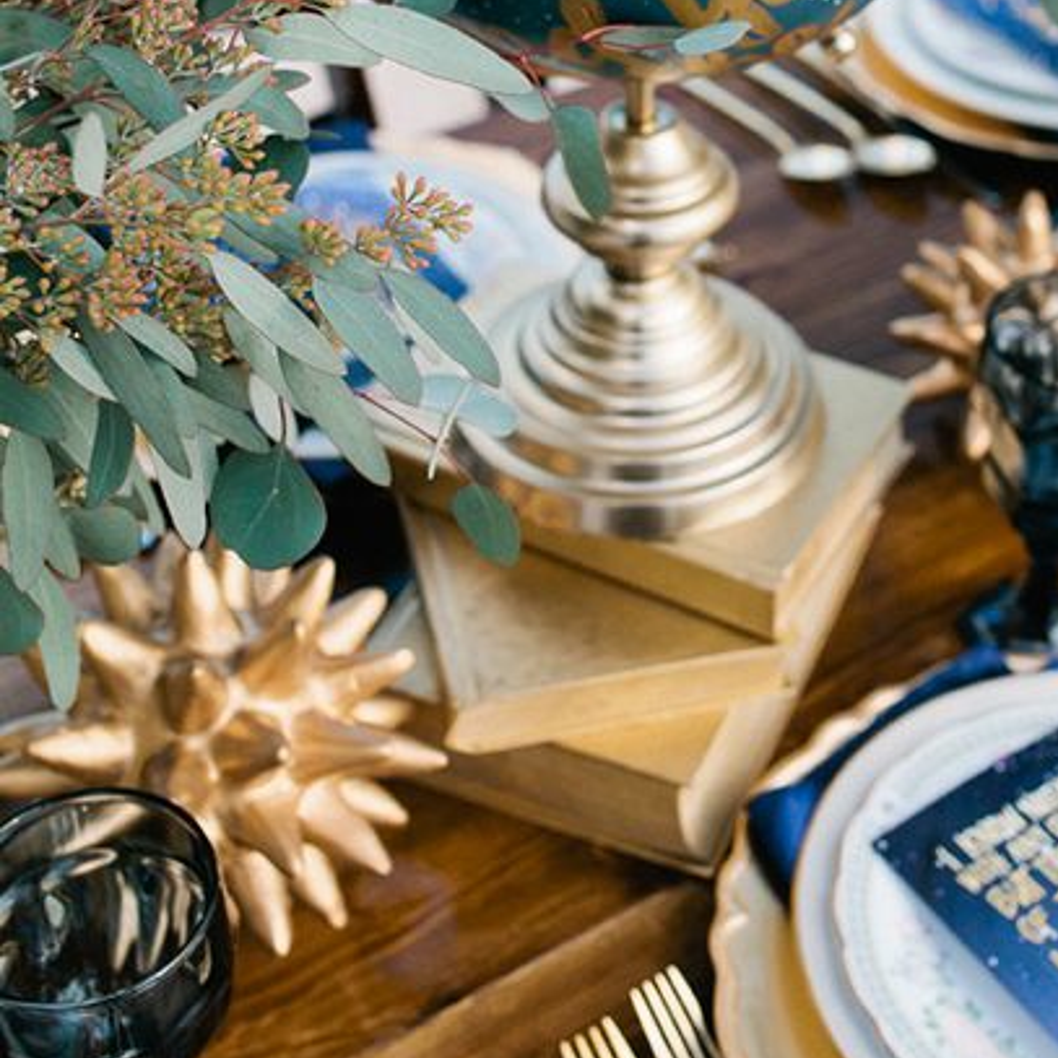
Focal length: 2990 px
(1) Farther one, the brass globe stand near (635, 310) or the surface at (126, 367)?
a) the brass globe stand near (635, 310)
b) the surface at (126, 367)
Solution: a
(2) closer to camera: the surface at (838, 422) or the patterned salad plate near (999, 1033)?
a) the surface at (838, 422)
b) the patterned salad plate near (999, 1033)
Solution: b
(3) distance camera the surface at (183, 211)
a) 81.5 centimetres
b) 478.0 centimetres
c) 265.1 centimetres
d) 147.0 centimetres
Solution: a
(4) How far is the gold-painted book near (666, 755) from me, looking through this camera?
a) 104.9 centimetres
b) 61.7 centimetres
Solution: a
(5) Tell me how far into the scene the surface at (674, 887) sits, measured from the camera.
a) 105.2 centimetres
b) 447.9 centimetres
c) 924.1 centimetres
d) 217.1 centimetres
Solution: a
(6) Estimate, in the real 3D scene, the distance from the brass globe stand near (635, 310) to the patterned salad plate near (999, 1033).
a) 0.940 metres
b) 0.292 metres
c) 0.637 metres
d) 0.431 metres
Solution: b
